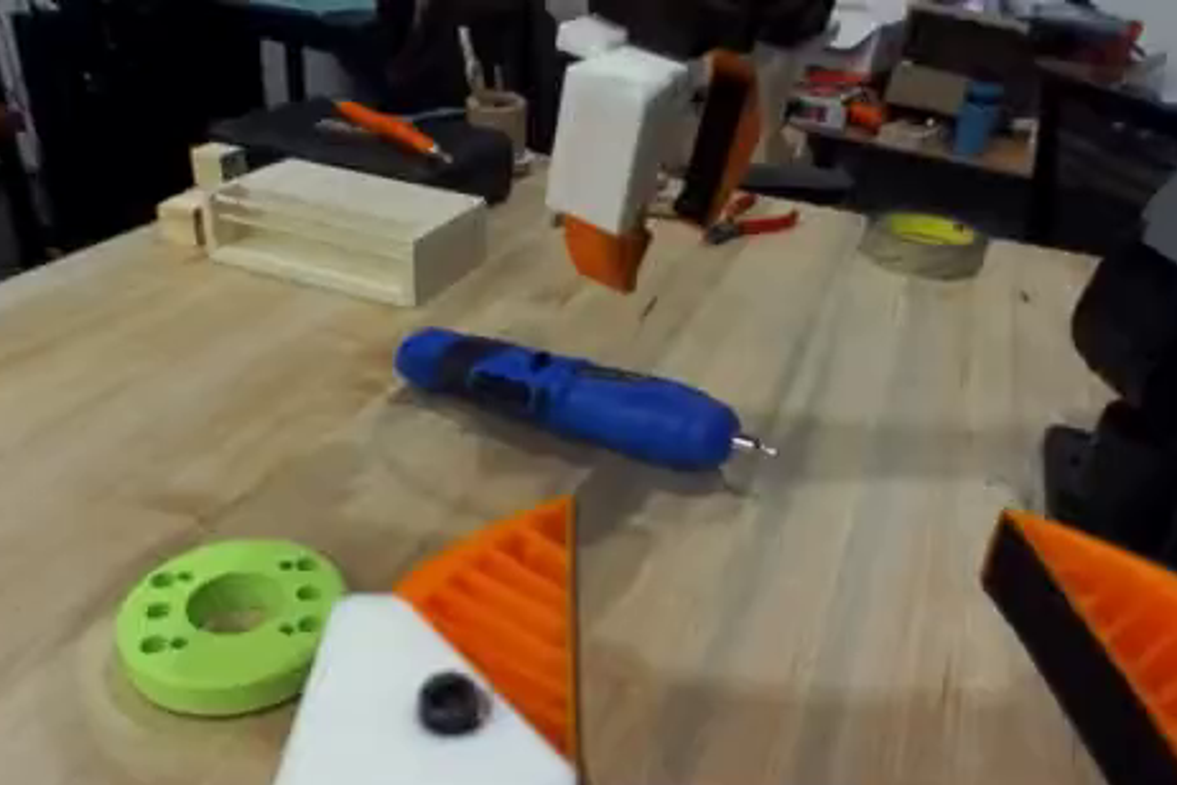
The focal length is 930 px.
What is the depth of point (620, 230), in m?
0.335
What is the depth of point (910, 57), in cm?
232.5
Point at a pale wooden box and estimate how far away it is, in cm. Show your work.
Location: (347, 230)
Edges: (209, 203), (483, 260)
Span in pixels = sqrt((483 - 209)^2 + (260 - 203)^2) = 280 px
Physical span: about 21.3 cm
Depth = focal length * physical span / span in pixels = 930 * 21.3 / 280 = 70.7 cm
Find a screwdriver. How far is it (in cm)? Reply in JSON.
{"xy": [653, 419], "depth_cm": 49.3}
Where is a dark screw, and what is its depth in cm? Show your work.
Location: (454, 702)
Edges: (419, 703), (487, 703)
Span in pixels = 487 - 419 = 68 px
Physical span: about 1.1 cm
Depth = focal length * physical span / span in pixels = 930 * 1.1 / 68 = 15.0 cm
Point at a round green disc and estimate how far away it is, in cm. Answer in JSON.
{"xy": [222, 615], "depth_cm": 38.9}
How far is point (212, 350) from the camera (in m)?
0.594
